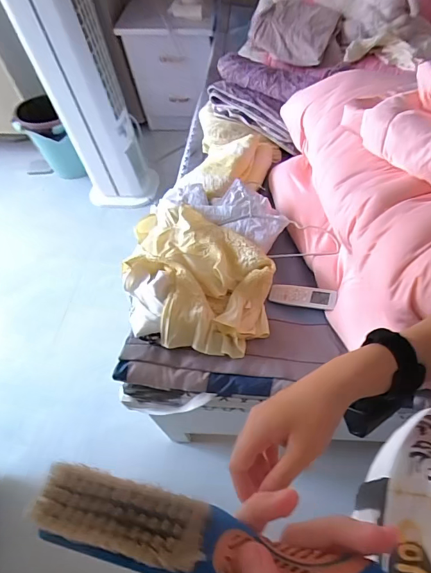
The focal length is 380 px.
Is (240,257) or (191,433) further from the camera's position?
(191,433)

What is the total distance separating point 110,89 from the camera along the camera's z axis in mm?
1673

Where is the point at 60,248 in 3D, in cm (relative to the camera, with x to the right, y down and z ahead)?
(-74.8, -16.7, 210.0)

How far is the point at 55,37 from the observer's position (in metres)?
1.47

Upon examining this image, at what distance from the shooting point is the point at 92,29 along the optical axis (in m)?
1.58

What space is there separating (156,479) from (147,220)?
50.86 inches

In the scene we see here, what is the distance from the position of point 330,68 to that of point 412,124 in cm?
75.4

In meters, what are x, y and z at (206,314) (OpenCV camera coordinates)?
(-0.012, 0.067, 0.828)

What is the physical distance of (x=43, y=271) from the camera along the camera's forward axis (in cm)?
212.1

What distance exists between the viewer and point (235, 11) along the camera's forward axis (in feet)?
5.92

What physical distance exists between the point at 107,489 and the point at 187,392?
2.120ft

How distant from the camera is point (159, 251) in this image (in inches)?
38.31

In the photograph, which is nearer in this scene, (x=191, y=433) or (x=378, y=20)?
(x=191, y=433)

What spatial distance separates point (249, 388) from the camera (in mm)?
759

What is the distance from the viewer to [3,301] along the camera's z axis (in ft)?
6.90

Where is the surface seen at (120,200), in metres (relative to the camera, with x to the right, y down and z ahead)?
(-0.426, -0.394, 1.985)

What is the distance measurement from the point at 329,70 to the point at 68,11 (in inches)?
34.13

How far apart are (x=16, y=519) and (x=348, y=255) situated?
4.103 ft

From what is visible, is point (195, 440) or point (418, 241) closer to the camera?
point (418, 241)

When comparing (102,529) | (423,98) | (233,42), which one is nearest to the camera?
(102,529)

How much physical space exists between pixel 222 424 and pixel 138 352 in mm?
405

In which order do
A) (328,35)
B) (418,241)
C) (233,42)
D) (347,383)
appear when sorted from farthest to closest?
(233,42)
(328,35)
(418,241)
(347,383)

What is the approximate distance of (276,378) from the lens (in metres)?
0.76
